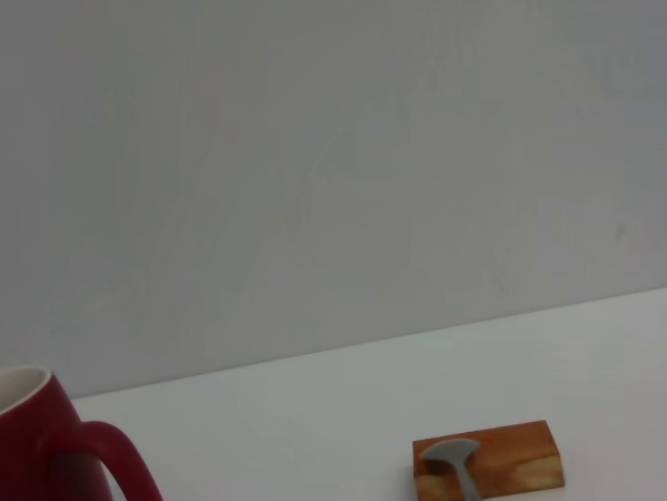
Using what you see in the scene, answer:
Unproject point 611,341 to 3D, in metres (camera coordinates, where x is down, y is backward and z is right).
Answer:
(0.054, -0.403, 0.167)

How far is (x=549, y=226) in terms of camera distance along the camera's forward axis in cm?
45.8

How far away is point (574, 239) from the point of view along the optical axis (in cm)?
46.0

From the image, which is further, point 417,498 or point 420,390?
point 420,390

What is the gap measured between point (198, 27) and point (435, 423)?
0.279 m

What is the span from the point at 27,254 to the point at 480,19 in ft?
1.128

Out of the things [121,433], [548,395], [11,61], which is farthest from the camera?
[11,61]

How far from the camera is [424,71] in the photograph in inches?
16.95

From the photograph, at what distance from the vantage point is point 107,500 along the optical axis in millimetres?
296

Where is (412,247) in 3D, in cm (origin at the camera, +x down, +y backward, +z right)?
(-0.2, -46.6, 5.5)

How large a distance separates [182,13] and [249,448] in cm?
26.6

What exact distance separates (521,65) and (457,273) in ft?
0.472

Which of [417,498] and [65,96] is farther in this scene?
[65,96]

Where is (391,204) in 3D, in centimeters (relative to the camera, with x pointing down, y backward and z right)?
(-3.2, -45.7, 4.0)

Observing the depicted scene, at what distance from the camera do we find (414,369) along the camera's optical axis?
1.396 feet

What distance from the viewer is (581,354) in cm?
39.3

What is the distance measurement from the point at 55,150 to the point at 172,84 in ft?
0.305

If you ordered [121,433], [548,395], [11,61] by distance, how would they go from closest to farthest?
[121,433], [548,395], [11,61]

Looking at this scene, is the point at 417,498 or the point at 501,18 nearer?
the point at 417,498

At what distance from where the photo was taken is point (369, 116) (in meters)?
0.440

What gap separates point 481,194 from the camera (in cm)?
45.3

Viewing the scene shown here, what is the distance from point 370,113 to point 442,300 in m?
0.141

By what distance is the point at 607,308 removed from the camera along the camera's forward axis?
0.454 metres
